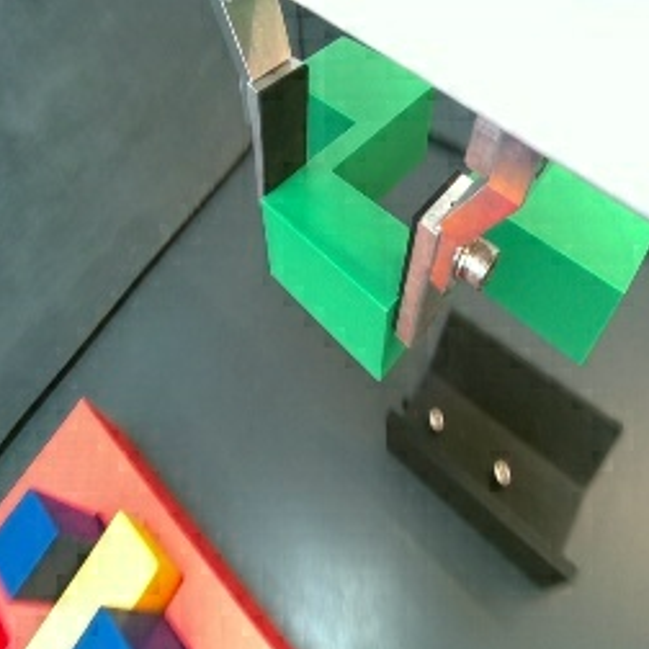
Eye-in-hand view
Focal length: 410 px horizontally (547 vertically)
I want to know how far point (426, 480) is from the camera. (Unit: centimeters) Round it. Approximately 28 cm.
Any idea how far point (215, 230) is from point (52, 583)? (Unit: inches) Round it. That's roughly 11 in.
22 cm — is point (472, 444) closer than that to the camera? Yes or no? no
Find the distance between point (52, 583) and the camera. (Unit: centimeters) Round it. Point (52, 583) sits about 21 cm away.
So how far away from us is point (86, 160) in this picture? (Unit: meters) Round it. That's 0.37 m.
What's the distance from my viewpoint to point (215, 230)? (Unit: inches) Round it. Its depth is about 16 in.
